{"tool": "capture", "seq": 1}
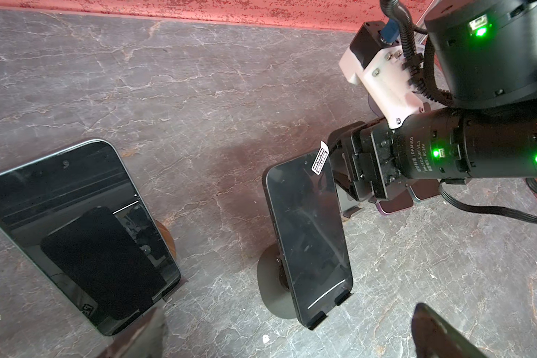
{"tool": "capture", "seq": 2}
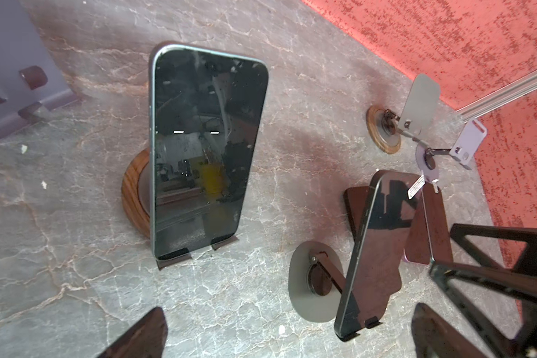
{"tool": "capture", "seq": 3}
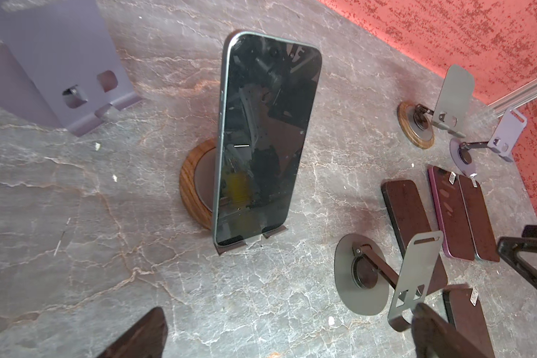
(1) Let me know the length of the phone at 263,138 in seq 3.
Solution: About 14.4 centimeters
